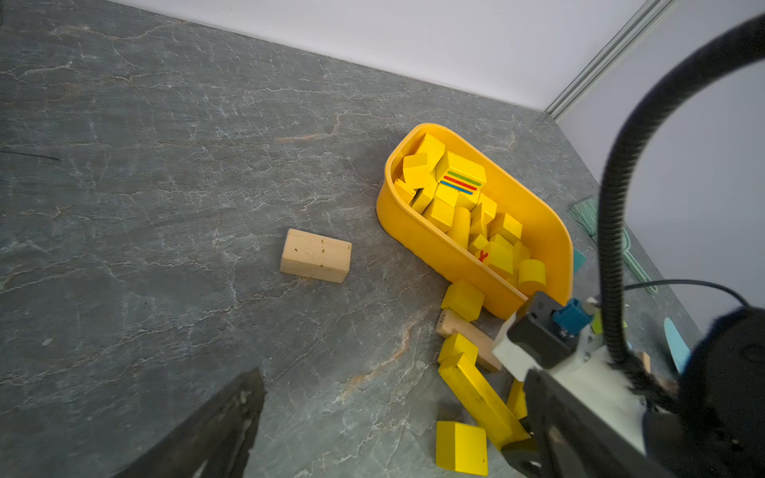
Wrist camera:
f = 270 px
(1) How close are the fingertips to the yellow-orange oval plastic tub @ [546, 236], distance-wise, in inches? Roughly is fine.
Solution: 14 inches
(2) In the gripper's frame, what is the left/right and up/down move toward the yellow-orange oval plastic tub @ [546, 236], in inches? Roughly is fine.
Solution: Right by 9 inches and down by 3 inches
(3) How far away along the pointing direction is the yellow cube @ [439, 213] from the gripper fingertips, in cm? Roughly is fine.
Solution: 24 centimeters
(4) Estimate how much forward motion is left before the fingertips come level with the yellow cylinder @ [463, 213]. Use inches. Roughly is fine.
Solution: 10 inches
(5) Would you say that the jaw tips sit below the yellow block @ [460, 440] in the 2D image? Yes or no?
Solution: No
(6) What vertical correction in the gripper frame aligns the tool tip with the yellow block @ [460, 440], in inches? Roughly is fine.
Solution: Down by 6 inches
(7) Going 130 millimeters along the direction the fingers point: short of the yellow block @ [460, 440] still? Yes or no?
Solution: No
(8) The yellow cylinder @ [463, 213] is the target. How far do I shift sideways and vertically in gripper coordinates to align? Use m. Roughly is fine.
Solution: Right by 0.10 meters and down by 0.04 meters
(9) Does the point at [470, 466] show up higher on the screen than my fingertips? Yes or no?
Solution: No
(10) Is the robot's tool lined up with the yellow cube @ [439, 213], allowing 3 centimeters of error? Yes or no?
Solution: No
